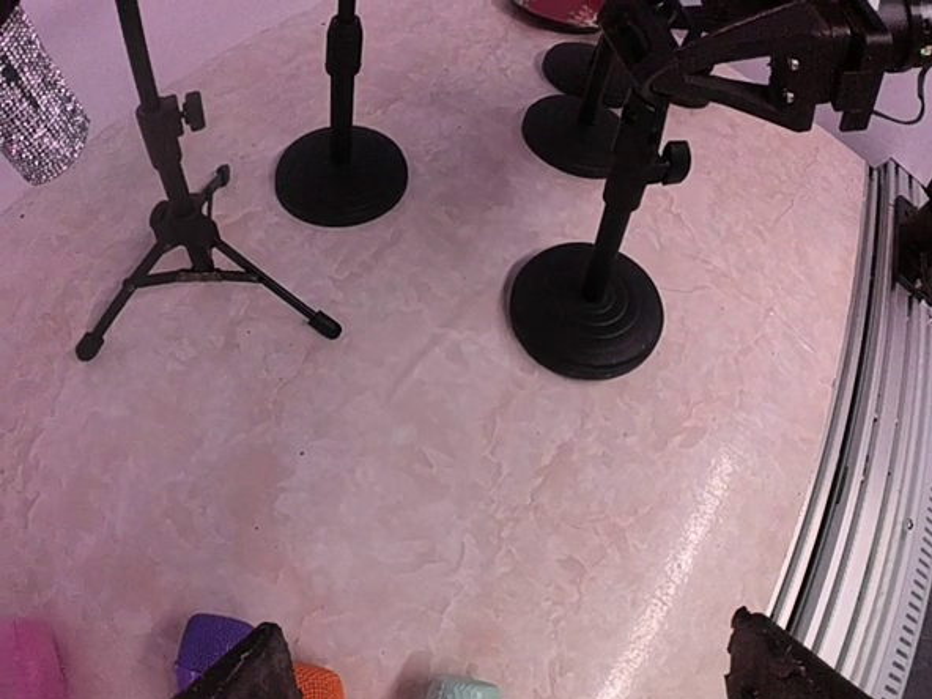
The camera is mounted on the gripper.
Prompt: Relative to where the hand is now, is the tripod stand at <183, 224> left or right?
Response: left

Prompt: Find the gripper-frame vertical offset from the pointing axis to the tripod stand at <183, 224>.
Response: up by 4.3 centimetres

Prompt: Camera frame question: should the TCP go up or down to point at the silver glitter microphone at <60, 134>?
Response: up

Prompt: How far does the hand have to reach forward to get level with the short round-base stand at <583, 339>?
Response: 29.4 centimetres

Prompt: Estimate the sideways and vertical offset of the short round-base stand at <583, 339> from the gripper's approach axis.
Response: right by 5.4 centimetres and down by 5.7 centimetres

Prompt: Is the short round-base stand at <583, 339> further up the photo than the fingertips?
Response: yes

